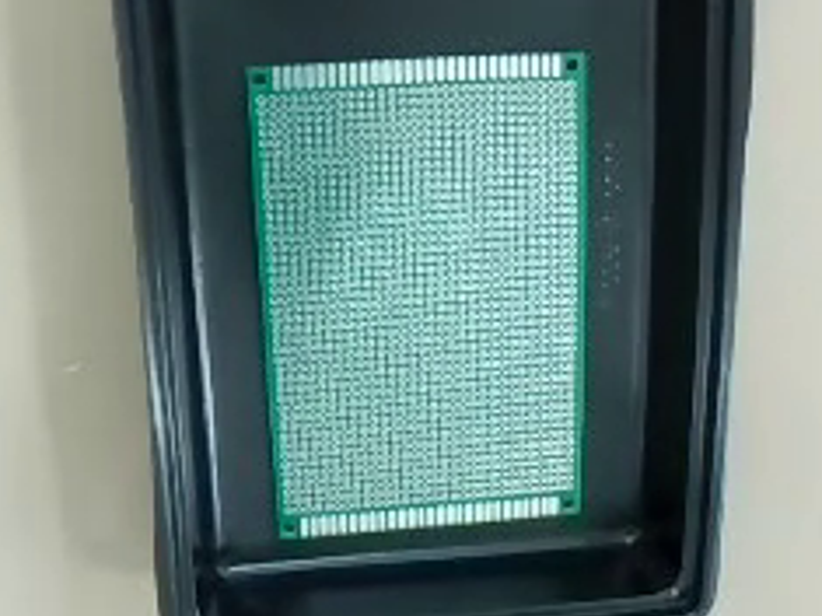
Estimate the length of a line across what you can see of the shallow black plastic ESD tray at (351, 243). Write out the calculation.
Real size ≈ 13.4 cm
Edges: (141, 260), (737, 214)
Size in pixels = √((737 − 141)² + (260 − 214)²) = 598 px
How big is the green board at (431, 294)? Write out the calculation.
Real size ≈ 11.9 cm
Edges: (415, 60), (447, 528)
Size in pixels = √((447 − 415)² + (528 − 60)²) = 469 px
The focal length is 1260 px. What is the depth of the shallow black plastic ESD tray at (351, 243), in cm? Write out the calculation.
Distance from the camera = focal length × real size / size in pixels = 1260 × 13.4 / 598 = 28.2 cm
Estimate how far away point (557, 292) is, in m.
0.302
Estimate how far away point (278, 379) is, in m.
0.307
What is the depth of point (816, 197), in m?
0.299
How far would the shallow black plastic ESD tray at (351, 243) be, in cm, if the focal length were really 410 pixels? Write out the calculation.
Distance from the camera = focal length × real size / size in pixels = 410 × 13.4 / 598 = 9.2 cm
